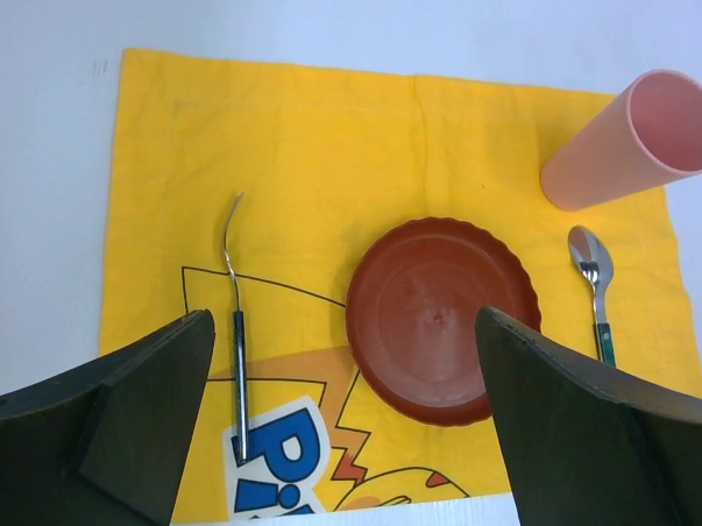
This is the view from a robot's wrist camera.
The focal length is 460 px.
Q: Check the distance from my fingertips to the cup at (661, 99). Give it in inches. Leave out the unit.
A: 14.6
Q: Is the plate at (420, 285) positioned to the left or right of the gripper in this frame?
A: right
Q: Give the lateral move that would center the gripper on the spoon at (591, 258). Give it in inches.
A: right by 9.7
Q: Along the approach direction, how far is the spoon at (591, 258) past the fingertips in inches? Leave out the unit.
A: 8.3
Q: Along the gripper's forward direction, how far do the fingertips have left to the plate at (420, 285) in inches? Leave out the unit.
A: 6.5
